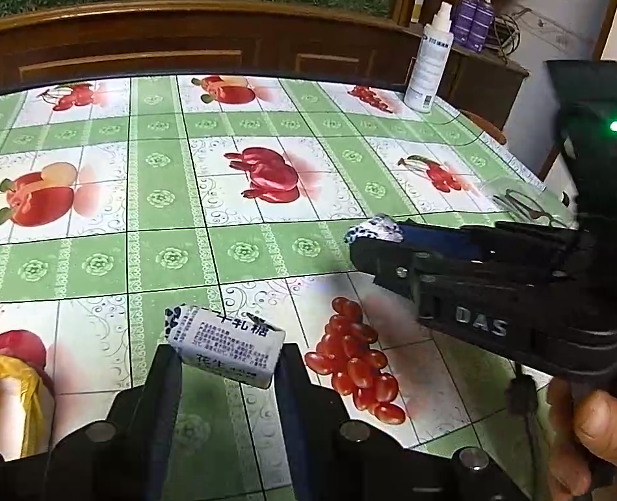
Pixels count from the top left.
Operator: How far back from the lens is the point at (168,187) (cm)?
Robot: 32 cm from the camera.
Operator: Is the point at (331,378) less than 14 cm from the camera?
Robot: no
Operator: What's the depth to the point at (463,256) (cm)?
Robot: The camera is 21 cm from the point at (463,256).
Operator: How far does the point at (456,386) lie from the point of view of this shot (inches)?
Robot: Depth: 10 in.
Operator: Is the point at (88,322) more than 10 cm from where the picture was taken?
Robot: yes
